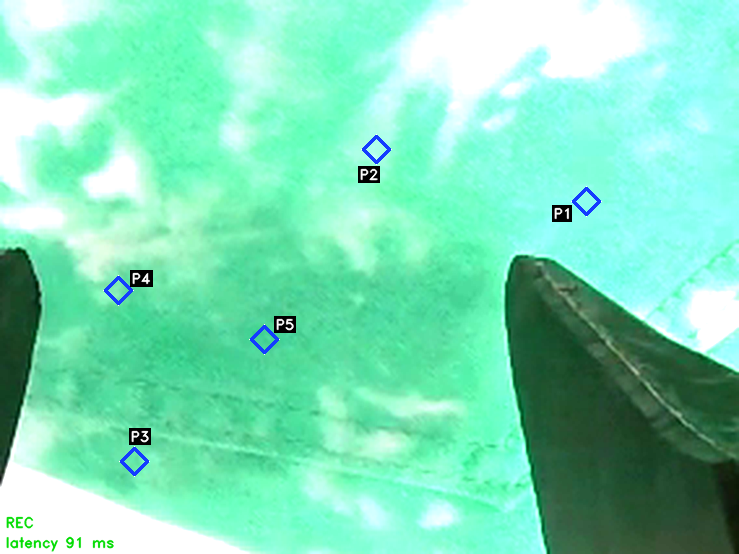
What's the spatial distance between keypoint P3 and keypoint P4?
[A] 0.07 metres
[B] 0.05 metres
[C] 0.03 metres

C

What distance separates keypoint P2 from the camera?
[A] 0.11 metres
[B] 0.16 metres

B

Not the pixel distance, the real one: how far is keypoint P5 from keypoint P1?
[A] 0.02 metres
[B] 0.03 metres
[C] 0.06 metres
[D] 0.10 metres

C

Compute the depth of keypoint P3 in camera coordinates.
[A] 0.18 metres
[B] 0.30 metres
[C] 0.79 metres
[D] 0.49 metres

A

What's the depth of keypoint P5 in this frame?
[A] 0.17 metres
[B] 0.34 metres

A

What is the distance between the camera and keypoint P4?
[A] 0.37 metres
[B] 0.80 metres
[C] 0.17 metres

C

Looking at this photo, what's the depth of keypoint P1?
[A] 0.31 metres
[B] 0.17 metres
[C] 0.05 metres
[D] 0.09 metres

B

